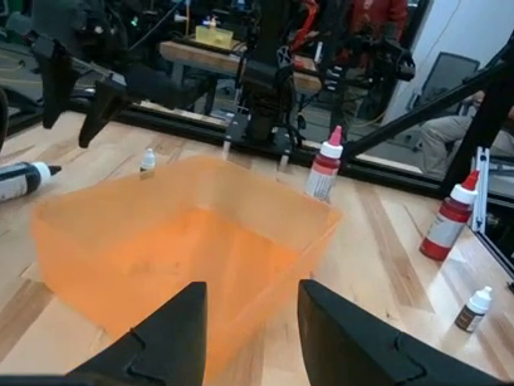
Query: left or right: which way must the white cap located at column 480, row 302 be moved to line up with the gripper?
a: right b: left
Result: b
Query: do the fingertips overshoot the white cap located at column 480, row 302 when the gripper goes 30 cm forward?
a: No b: Yes
Result: b
Query: Should the gripper move up or down in the image if it needs to get away from the white cap located at column 480, row 302?
a: down b: up
Result: b
